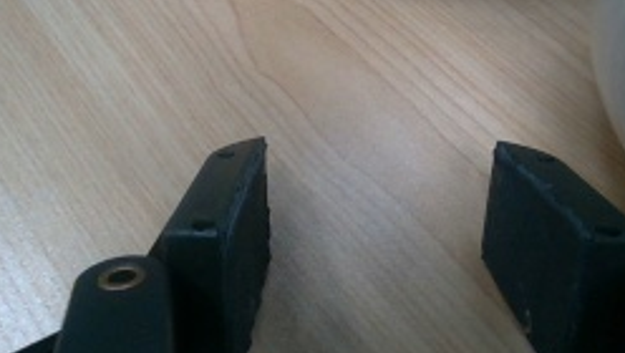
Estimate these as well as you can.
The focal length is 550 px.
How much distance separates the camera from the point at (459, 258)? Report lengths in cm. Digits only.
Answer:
11.0
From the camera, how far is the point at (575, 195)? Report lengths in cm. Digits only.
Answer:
7.6
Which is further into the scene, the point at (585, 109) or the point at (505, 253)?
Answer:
point at (585, 109)
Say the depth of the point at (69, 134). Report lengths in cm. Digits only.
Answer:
12.2
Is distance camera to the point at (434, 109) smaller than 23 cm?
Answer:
yes
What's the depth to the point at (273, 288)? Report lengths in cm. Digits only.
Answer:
10.6
